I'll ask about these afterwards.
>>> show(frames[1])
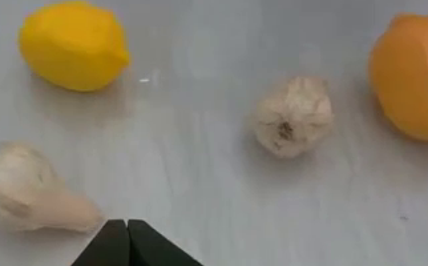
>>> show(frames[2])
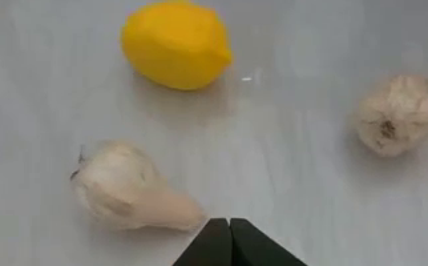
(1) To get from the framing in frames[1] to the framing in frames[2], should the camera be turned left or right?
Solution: left
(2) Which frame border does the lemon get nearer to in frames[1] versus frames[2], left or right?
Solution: left
